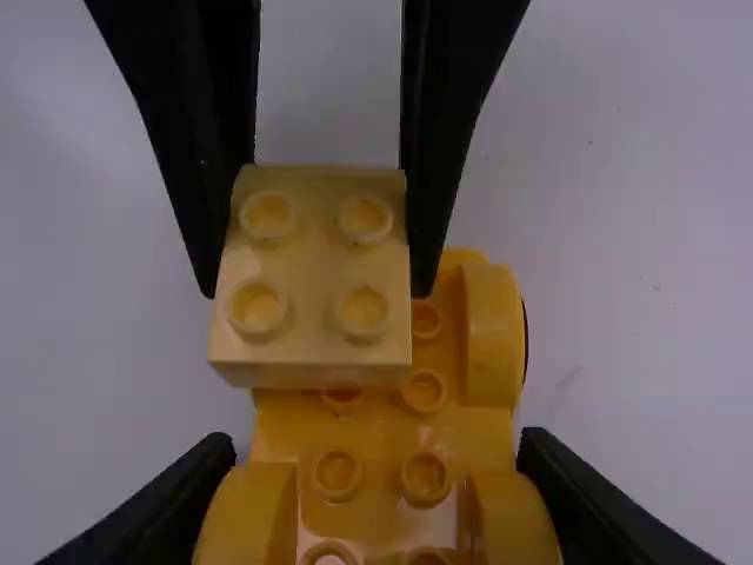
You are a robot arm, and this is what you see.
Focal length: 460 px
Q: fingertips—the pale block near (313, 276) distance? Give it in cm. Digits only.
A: 4.3
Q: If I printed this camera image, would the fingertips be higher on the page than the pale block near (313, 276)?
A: no
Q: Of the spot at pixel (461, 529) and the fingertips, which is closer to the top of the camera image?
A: the fingertips
